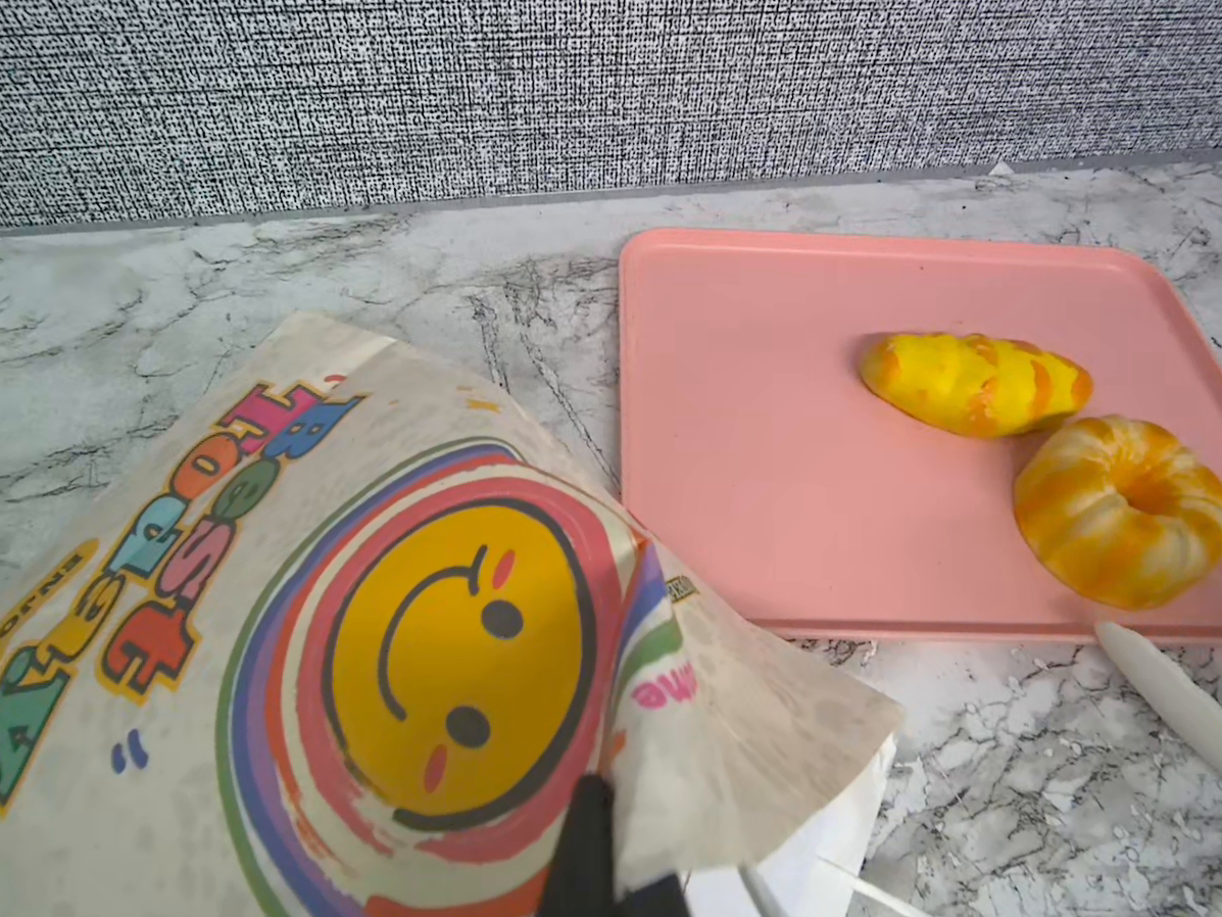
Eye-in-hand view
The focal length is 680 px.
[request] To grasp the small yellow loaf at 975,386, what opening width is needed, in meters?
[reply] Somewhere near 0.054 meters.
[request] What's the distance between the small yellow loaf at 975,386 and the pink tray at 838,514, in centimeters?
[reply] They're about 10.1 centimeters apart.
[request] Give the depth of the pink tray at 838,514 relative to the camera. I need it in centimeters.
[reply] Maybe 36.8 centimeters.
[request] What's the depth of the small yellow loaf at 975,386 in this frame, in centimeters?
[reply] It's roughly 37.6 centimeters from the lens.
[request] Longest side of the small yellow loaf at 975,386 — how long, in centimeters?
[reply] It's about 12.3 centimeters long.
